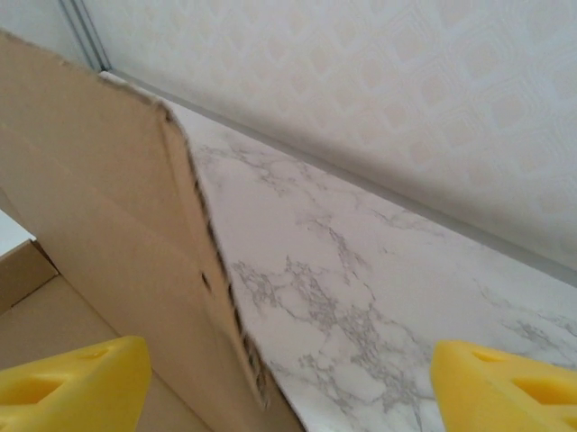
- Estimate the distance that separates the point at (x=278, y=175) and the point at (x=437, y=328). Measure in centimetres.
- about 25.0 cm
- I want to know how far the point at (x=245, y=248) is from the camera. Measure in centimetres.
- about 36.7 cm
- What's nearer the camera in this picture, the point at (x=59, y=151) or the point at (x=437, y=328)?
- the point at (x=59, y=151)
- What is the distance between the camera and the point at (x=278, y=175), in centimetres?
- about 44.4 cm
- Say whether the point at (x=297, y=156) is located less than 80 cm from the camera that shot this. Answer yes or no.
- yes
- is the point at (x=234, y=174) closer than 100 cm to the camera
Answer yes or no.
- yes
